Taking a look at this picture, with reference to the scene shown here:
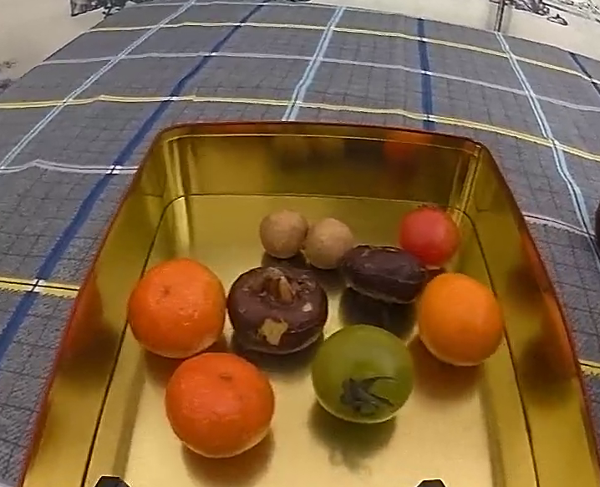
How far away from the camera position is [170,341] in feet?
0.629

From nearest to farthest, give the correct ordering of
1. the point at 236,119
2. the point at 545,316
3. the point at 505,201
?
the point at 545,316
the point at 505,201
the point at 236,119

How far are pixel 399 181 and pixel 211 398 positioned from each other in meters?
0.173

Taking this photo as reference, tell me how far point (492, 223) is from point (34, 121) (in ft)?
1.201

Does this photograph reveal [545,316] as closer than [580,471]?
No

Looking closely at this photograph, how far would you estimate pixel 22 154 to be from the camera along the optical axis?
352 millimetres

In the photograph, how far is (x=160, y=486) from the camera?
6.58 inches

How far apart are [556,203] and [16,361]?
1.081ft

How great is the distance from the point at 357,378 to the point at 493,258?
113mm

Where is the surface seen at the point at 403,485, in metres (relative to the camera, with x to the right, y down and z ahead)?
(0.039, 0.087, 0.171)

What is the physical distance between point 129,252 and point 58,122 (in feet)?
0.763

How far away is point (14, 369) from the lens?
0.673ft

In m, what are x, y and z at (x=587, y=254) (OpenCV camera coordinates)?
(0.172, -0.001, 0.276)

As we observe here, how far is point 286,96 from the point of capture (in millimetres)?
406

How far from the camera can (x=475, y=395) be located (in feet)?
0.662

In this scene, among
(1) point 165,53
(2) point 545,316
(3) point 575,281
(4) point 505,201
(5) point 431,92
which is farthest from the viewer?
(1) point 165,53

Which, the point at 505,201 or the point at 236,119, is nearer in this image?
the point at 505,201

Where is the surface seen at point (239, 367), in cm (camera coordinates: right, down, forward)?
(-2.1, 4.3, 17.5)

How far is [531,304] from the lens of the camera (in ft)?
0.648

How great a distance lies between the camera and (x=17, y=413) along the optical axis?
18.7 cm

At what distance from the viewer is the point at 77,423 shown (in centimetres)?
16.3

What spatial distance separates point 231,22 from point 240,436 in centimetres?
53.5

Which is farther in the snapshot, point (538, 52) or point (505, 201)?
point (538, 52)
